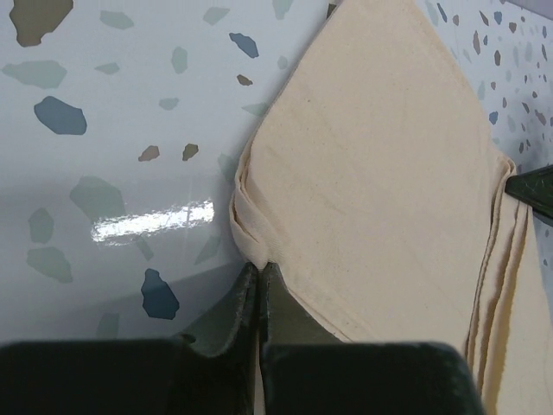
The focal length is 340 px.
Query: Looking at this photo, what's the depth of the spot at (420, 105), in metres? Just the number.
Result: 0.23
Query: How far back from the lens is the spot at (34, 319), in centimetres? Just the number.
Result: 11
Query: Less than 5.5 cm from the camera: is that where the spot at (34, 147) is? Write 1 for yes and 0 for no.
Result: 0
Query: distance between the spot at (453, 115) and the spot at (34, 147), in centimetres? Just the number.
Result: 25
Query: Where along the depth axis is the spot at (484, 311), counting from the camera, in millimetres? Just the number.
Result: 256
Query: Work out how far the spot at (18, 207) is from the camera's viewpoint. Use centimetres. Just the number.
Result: 11
